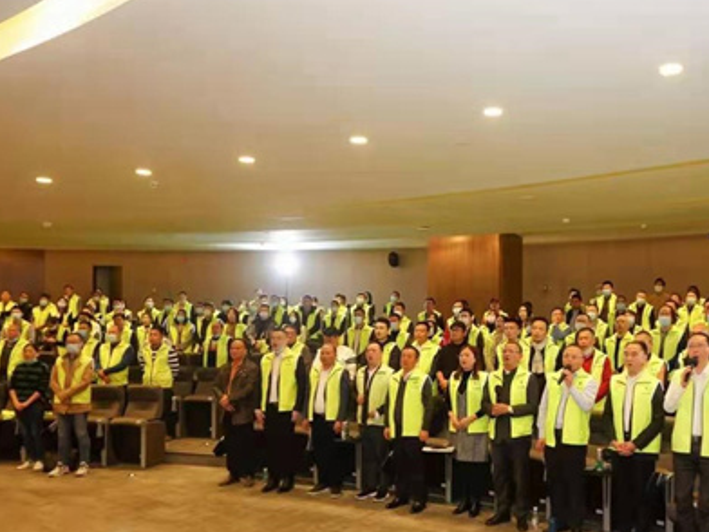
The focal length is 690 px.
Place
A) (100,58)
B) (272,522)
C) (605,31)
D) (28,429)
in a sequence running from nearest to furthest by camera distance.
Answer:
(605,31) < (100,58) < (272,522) < (28,429)

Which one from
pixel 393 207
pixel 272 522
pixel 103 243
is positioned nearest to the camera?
pixel 272 522

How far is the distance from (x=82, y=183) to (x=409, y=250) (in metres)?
12.1

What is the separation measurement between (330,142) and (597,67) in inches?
135

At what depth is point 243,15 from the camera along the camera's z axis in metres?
4.49

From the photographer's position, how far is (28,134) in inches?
306

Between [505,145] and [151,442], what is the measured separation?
618cm

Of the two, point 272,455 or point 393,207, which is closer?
point 272,455

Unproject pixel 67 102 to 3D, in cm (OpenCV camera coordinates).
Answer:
(-239, -139, 652)

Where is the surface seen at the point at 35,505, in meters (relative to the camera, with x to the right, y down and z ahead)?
(-3.37, 2.61, 7.94)

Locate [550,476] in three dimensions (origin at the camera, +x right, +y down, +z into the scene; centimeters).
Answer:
(181, 194, 601)

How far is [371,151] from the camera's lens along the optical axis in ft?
26.5

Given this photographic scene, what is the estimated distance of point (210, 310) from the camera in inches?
615

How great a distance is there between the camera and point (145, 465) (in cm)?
966

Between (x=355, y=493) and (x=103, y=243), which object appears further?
(x=103, y=243)

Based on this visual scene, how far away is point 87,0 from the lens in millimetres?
4680

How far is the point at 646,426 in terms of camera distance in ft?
17.9

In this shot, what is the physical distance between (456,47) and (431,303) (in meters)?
9.56

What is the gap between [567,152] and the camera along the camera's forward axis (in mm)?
7743

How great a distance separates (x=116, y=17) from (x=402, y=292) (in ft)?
56.6

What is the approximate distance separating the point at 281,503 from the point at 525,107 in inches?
192

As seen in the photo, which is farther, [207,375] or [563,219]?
[563,219]

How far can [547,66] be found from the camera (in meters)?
5.02
